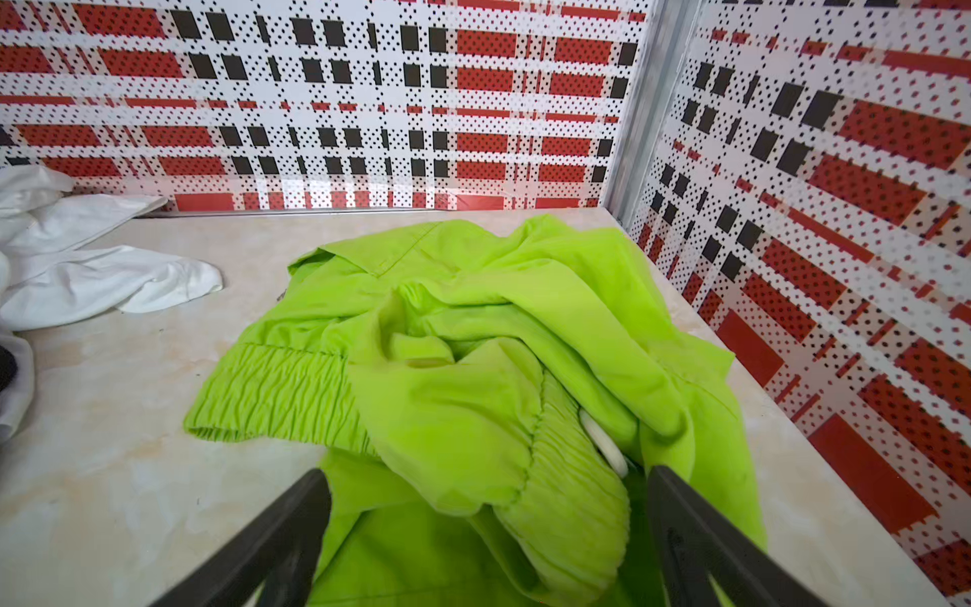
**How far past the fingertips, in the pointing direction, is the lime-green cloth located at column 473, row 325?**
~8.4 cm.

